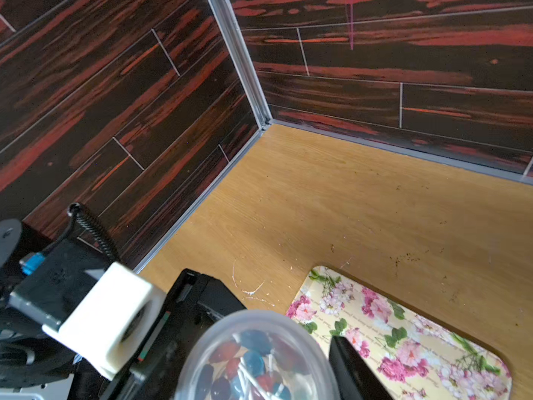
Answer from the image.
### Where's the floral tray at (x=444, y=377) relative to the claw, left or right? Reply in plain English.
Right, judging by the image.

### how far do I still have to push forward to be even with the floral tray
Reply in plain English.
Approx. 6.0 inches.

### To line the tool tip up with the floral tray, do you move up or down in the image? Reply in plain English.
Looks like down.

